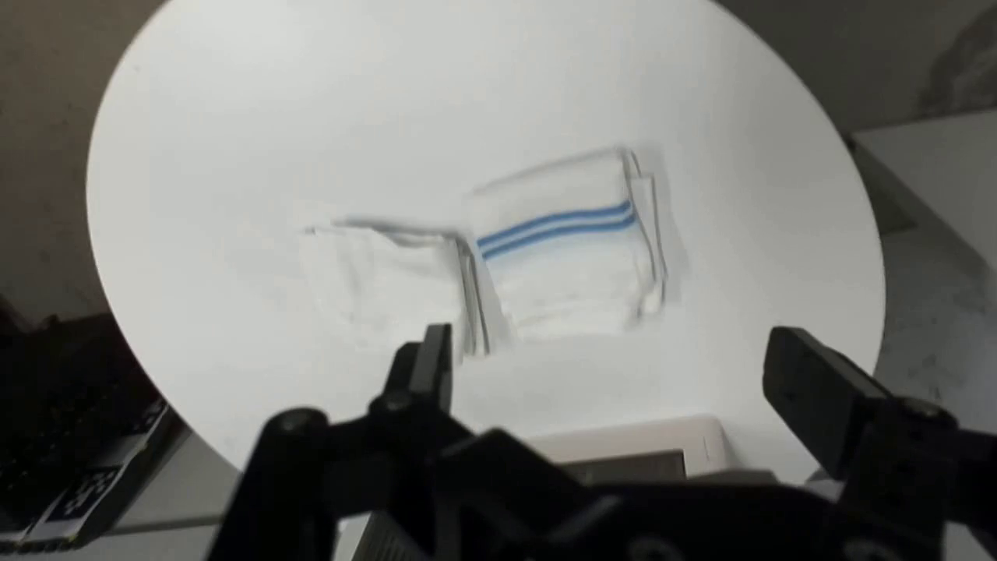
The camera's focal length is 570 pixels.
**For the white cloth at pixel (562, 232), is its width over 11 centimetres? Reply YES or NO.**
YES

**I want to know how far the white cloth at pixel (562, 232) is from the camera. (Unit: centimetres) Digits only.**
52.8

